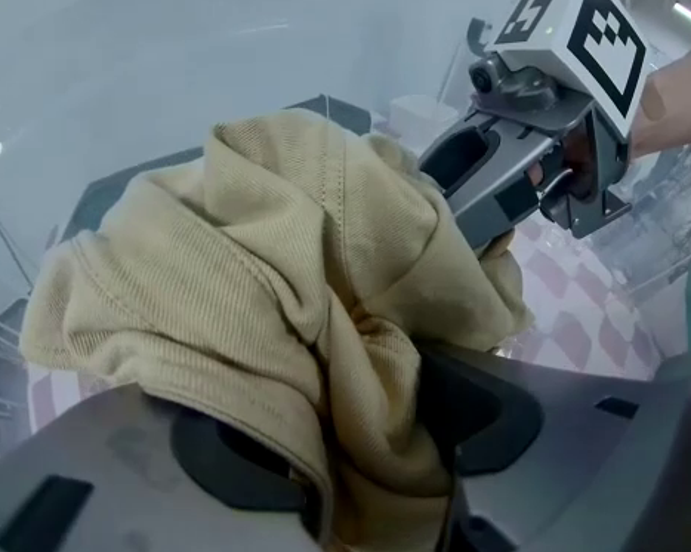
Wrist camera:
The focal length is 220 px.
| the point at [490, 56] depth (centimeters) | 8 |
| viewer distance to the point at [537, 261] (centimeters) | 29 |
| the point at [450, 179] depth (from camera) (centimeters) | 15 |
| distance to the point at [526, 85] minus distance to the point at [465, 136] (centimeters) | -5 |
